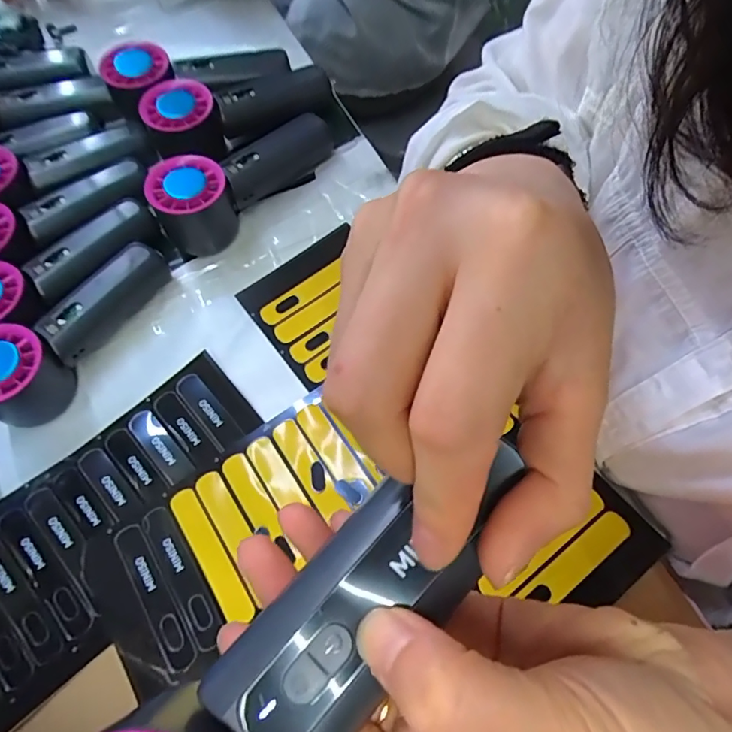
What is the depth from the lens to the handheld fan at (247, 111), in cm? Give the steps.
Edges: (139, 116), (333, 98)
Actual size across the view ~ 17.0 cm
Size in the image = sqrt((333 - 139)**2 + (116 - 98)**2) = 195 px
Focal length ~ 500 px
Distance = focal length * actual size / size in the image = 500 * 17.0 / 195 = 43.6 cm
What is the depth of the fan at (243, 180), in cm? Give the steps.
Edges: (147, 202), (333, 142)
Actual size across the view ~ 15.5 cm
Size in the image = sqrt((333 - 147)**2 + (202 - 142)**2) = 195 px
Distance = focal length * actual size / size in the image = 500 * 15.5 / 195 = 39.7 cm
